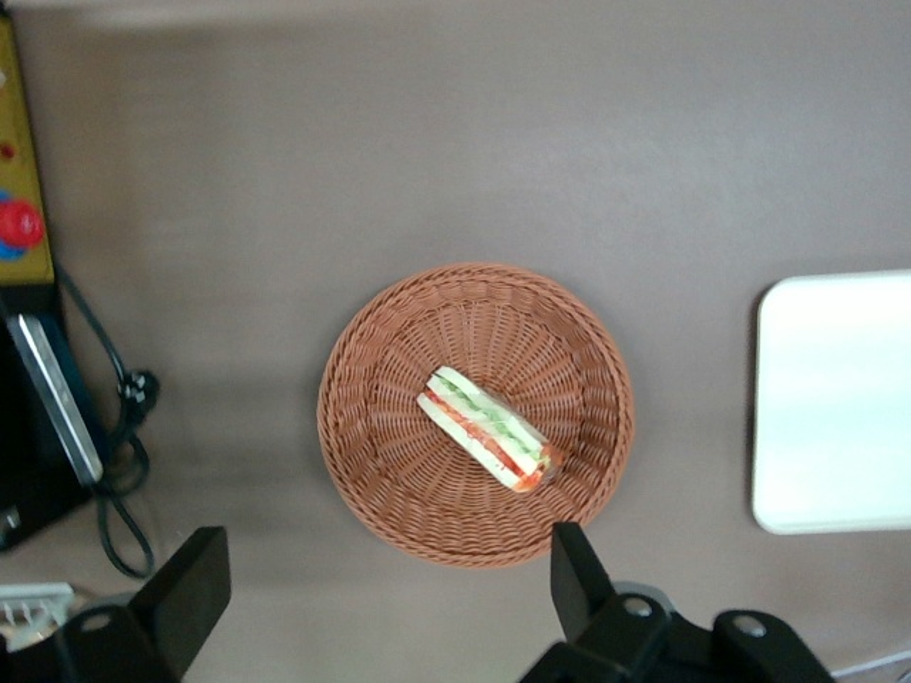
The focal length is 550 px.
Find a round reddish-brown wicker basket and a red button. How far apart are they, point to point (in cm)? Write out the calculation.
Round reddish-brown wicker basket: at (501, 323), depth: about 54.4 cm
Red button: at (14, 234), depth: about 48.4 cm
Offset in the image plane: about 44.0 cm
Depth offset = 54.4 - 48.4 = 6.0 cm
Distance = sqrt(offset in the image plane^2 + depth offset^2) = sqrt(44.0^2 + 6.0^2) = 44.4 cm
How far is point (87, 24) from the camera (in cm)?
51.9
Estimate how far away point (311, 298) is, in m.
0.555
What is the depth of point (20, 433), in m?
0.506
